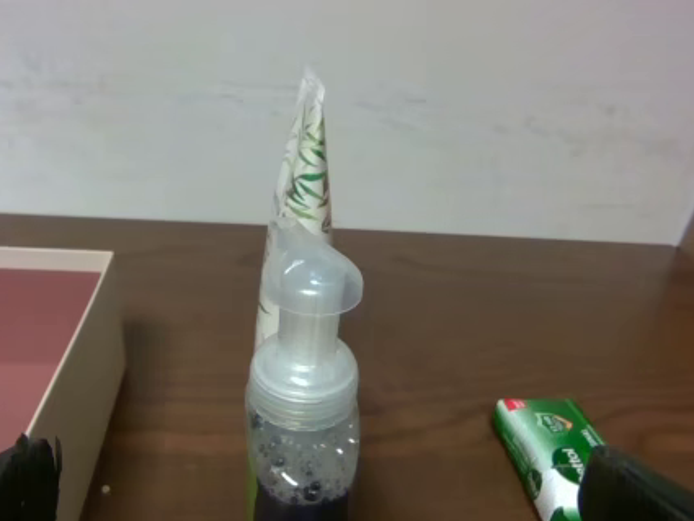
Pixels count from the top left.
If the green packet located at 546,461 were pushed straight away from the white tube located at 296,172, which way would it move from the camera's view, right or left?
right

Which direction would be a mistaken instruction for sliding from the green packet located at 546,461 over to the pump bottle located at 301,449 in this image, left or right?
right

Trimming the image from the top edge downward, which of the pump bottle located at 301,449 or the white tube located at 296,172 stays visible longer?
the pump bottle

